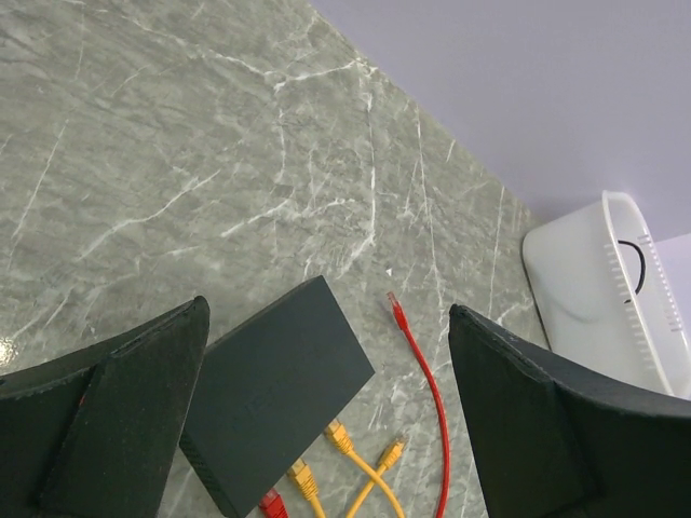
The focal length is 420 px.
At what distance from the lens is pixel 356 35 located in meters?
0.534

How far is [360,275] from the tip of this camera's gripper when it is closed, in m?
0.279

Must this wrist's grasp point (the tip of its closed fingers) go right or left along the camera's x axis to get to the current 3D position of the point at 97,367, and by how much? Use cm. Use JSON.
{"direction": "left", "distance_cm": 4.5}

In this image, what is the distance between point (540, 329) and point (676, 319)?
289 mm

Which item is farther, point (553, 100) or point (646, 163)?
point (646, 163)

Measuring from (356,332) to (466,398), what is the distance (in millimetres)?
278

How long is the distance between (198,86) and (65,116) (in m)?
0.113

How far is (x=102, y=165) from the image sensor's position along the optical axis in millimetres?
284

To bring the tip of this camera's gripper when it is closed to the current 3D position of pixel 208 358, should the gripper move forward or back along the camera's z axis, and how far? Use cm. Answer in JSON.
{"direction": "forward", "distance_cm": 12.2}

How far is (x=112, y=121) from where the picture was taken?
298mm

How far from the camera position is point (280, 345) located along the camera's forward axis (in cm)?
31.1

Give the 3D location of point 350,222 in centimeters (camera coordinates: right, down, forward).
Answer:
(0.7, -4.1, 44.2)

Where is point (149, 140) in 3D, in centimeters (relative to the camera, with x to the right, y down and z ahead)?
(-14.5, -9.0, 31.3)

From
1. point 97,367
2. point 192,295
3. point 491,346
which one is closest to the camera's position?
point 97,367

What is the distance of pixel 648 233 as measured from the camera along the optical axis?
778mm

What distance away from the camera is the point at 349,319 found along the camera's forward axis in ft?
1.316

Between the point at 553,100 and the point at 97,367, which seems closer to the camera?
the point at 97,367

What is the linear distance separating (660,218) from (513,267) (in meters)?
0.361

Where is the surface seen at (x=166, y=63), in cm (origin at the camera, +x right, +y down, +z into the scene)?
(-14.5, -16.3, 34.2)

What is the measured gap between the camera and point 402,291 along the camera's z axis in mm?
468

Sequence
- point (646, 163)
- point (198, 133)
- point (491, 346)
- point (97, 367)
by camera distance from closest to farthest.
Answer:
point (97, 367), point (491, 346), point (198, 133), point (646, 163)

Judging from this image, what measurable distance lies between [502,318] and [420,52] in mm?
383

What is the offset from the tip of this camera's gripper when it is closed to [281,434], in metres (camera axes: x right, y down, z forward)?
(-0.037, 0.102, 0.142)

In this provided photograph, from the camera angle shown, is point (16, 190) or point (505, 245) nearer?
point (16, 190)

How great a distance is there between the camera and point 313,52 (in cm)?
47.9

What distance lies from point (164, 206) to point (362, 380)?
20.9cm

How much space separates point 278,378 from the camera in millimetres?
302
